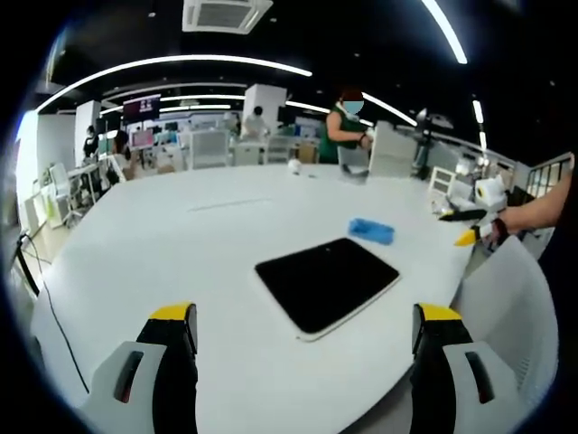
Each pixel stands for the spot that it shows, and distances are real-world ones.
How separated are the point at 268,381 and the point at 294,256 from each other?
227 mm

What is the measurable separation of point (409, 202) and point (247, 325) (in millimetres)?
868

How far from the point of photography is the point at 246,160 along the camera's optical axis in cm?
288.0

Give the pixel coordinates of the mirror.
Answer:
[327,283]

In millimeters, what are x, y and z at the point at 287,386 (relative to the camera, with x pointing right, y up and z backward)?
(-12, -169, -142)

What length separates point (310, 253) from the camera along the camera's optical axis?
0.36m

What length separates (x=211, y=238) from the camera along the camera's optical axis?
1.232ft

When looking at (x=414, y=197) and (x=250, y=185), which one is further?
(x=414, y=197)

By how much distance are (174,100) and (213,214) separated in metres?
6.72

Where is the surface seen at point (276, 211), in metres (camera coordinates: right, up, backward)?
(-0.063, 0.029, -0.538)

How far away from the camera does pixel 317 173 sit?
1.12m

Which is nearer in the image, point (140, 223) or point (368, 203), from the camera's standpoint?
point (140, 223)

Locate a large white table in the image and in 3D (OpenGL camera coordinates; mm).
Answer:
(216, 262), at (-146, -73, -310)

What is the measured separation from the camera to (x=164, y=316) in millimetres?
75

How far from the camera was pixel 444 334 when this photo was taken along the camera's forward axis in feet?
0.19

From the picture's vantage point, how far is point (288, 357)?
175mm

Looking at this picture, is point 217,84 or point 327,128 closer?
point 327,128

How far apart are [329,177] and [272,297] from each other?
34.22 inches

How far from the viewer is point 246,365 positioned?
158 millimetres
